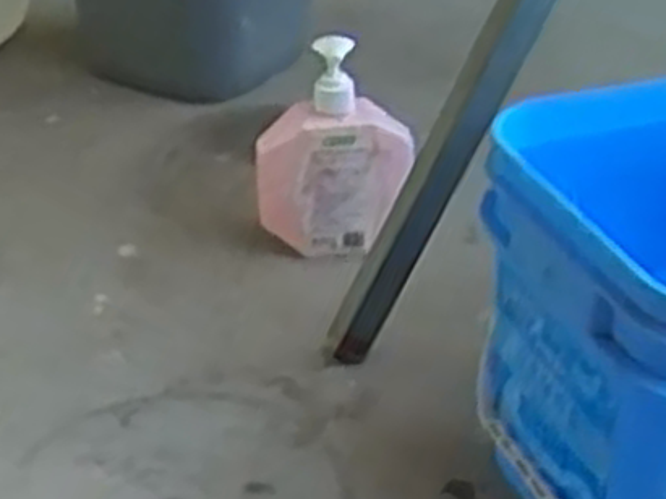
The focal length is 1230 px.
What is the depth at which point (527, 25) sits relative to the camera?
0.754 meters

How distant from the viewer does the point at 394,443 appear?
2.700ft

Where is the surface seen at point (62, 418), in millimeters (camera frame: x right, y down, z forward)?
(-184, 115, 835)

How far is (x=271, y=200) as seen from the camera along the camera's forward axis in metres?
1.006

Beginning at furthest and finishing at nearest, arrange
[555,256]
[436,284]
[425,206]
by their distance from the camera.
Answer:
[436,284], [425,206], [555,256]

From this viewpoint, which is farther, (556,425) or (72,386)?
(72,386)

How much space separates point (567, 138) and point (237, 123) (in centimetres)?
53.8

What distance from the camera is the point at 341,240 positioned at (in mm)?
1043

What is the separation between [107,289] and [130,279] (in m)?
0.031

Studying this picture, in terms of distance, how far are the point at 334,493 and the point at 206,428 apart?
0.108 m

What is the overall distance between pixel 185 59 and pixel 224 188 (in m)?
0.189

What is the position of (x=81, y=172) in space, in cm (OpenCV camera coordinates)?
(-24.8, -7.5, 122.7)

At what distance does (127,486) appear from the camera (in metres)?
0.784

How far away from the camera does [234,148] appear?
1.226m

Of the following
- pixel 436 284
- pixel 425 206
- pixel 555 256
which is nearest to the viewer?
pixel 555 256

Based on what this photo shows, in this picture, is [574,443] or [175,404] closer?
[574,443]

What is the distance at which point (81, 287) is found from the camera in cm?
98.3

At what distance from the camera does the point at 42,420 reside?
834 mm

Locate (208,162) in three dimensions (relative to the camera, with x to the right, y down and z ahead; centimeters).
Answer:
(-12.2, -8.4, 121.2)

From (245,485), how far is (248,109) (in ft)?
1.805

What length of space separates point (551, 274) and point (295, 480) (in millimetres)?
239

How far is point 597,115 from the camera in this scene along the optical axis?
0.773 meters
